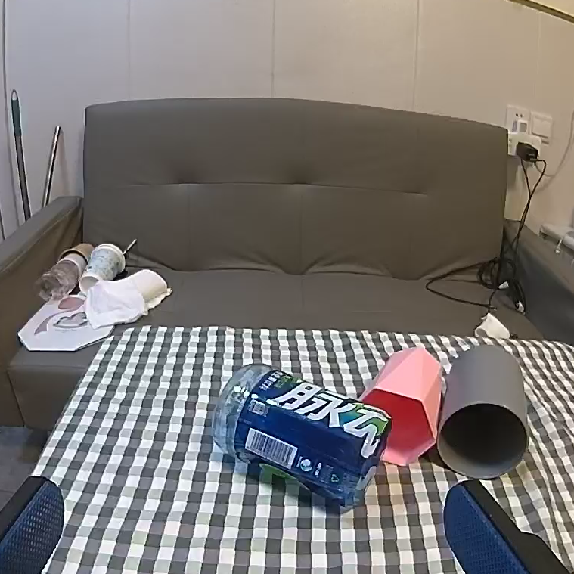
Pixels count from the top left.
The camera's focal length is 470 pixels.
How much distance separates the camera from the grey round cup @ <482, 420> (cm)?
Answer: 35.5
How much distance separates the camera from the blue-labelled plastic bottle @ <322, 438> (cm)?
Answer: 28.0
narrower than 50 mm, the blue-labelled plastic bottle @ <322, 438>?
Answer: No
